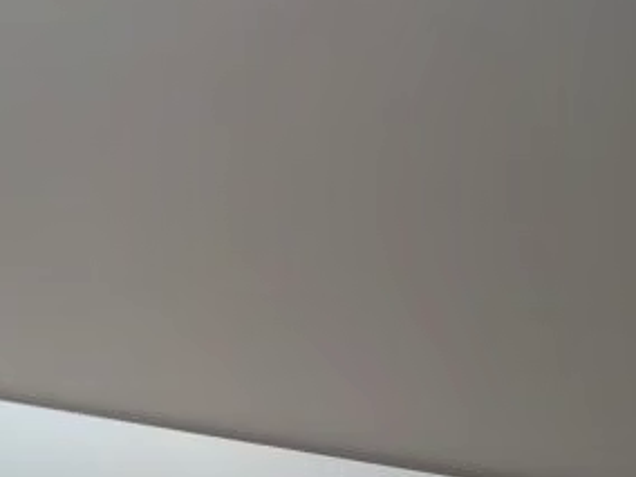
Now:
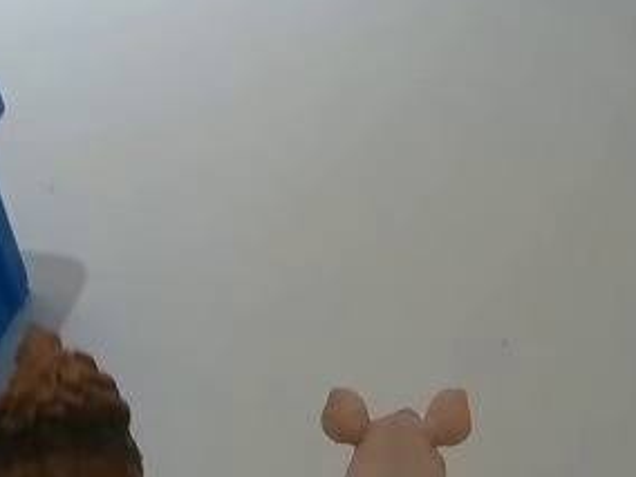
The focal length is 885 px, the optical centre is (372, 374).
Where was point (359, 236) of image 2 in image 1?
out of view
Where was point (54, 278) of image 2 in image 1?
out of view
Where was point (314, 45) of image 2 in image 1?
out of view
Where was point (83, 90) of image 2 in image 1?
out of view
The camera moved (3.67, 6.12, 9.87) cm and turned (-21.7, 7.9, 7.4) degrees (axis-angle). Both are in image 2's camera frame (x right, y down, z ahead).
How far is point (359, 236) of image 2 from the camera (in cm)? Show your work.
Same point in image 1: out of view, so can't triangulate
Depth ≈ 31.6 cm
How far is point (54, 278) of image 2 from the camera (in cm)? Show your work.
Same point in image 1: out of view, so can't triangulate
Depth ≈ 30.4 cm
